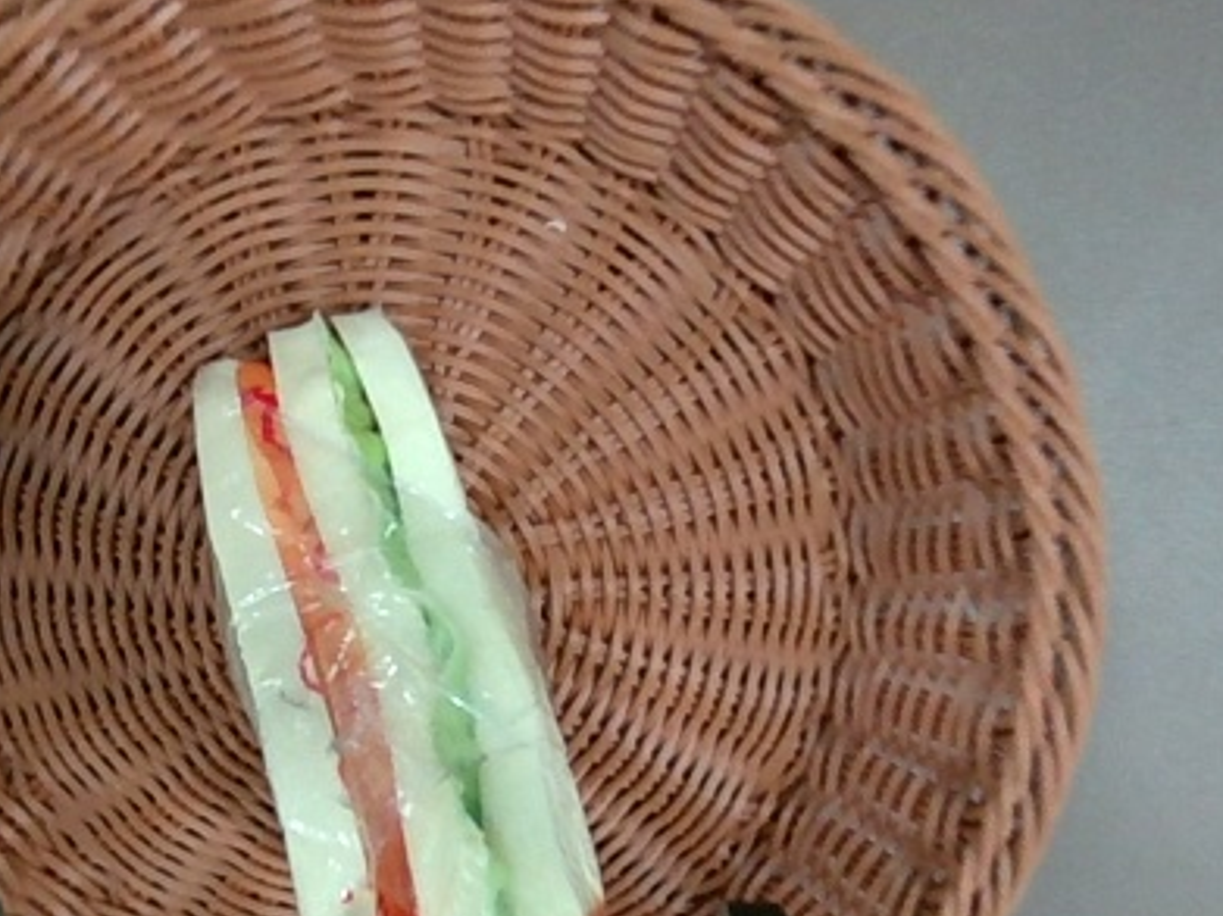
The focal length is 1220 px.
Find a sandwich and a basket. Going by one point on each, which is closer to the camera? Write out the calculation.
Sandwich: at (386, 670), depth: about 21.6 cm
Basket: at (720, 314), depth: about 27.4 cm
Compare the depths: 21.6 < 27.4
Closer: sandwich
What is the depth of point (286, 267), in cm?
27.6
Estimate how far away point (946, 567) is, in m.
0.259
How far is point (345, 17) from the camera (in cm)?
24.4
